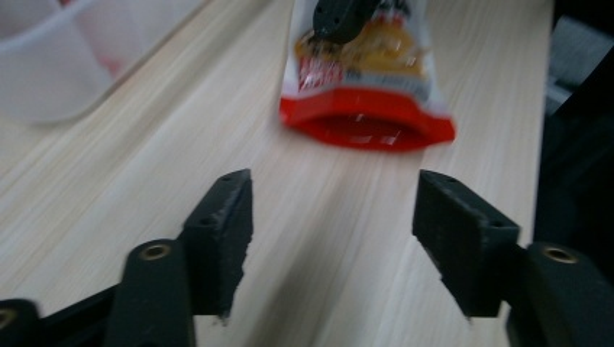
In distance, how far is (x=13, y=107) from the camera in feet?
0.40

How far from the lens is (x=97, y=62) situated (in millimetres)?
131

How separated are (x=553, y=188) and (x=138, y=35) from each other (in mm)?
289

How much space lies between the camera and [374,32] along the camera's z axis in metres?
0.18

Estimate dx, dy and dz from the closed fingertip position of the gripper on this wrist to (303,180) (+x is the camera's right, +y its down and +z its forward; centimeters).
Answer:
(-1.1, -0.4, 3.8)

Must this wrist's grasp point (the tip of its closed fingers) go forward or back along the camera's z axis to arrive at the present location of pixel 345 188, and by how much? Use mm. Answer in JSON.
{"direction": "forward", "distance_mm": 39}

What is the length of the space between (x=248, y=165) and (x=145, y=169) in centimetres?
4.6

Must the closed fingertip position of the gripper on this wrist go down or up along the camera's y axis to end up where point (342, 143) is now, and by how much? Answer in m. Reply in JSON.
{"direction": "up", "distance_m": 0.023}

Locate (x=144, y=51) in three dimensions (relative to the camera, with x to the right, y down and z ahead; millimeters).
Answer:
(-82, -61, 156)

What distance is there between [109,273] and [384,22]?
187 mm

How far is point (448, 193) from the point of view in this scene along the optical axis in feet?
0.27

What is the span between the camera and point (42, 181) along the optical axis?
132mm

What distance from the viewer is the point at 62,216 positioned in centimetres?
12.7

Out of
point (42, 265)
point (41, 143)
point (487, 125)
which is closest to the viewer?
point (42, 265)

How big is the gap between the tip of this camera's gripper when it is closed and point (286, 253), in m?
0.04

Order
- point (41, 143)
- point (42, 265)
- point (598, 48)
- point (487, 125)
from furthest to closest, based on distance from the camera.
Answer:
1. point (598, 48)
2. point (487, 125)
3. point (41, 143)
4. point (42, 265)

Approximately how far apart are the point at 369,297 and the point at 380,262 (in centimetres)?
1.6

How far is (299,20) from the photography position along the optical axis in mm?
199

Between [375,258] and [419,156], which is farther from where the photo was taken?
[419,156]

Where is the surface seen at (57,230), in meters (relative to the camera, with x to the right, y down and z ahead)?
(-0.100, 0.023, 0.124)

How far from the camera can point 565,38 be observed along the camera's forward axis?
1.32 meters

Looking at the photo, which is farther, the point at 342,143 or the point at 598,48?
the point at 598,48

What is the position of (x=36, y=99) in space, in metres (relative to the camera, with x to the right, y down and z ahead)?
(-0.104, -0.029, 0.120)

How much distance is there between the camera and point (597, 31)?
1.16 metres

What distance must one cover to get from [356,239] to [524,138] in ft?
0.41

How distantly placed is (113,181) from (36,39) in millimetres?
59

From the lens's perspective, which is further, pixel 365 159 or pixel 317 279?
pixel 365 159
